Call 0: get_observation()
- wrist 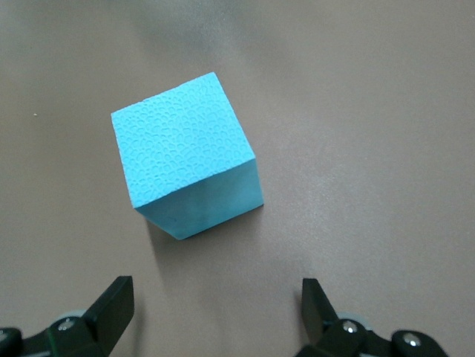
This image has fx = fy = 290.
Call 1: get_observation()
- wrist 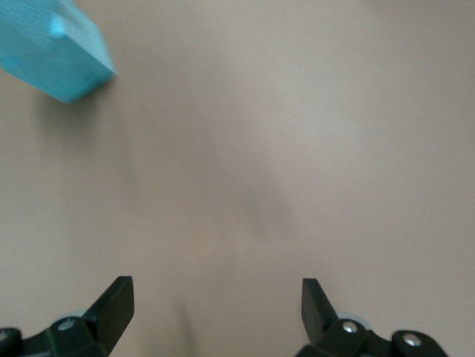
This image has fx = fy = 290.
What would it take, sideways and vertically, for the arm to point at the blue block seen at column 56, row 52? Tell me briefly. The move is 5.5 inches left and 6.1 inches up.
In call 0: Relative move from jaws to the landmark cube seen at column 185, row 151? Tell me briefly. 0.6 inches left, 3.0 inches up and 0.6 inches back from the fingertips.
